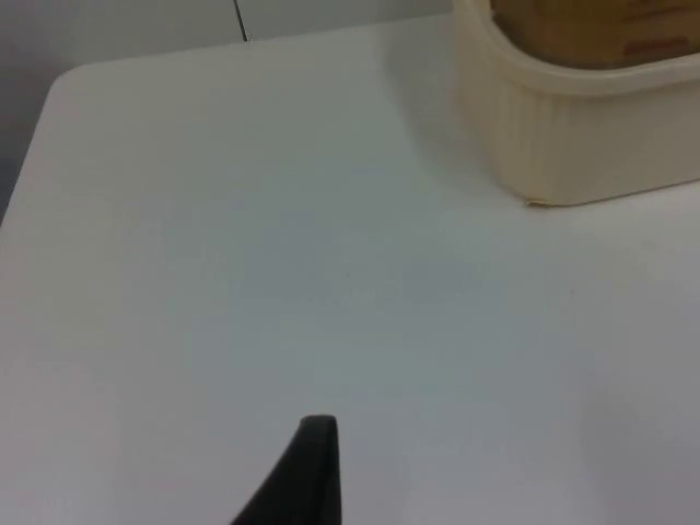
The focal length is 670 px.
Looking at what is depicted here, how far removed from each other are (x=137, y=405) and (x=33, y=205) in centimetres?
25.4

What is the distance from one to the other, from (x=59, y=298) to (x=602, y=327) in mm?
393

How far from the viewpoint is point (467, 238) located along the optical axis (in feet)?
1.675

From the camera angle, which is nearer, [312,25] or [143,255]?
[143,255]

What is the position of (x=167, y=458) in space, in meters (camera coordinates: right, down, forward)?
(-0.114, 0.112, 0.412)

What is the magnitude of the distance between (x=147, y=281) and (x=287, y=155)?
173 millimetres

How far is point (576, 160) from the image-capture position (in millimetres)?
483

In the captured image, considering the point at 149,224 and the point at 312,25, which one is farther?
the point at 312,25

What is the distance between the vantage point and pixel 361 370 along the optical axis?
44.1cm

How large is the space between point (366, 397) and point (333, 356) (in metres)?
0.040

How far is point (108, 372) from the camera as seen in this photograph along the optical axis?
461mm

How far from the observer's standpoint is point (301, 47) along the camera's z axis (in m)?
0.723

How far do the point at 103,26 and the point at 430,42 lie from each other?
347mm

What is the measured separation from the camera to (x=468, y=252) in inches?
19.75

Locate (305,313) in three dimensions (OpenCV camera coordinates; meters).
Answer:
(-0.035, 0.028, 0.478)

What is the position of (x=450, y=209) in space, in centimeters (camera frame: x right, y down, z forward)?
(7.6, -5.2, 53.4)

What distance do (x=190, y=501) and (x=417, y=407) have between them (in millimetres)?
145

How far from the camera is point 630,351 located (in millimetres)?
430

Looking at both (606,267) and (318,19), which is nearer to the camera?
(606,267)

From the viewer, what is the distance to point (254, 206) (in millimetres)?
561

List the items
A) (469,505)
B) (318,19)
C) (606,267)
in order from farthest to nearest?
1. (318,19)
2. (606,267)
3. (469,505)

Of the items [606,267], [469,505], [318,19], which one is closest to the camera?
[469,505]

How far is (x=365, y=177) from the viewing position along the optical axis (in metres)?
0.570
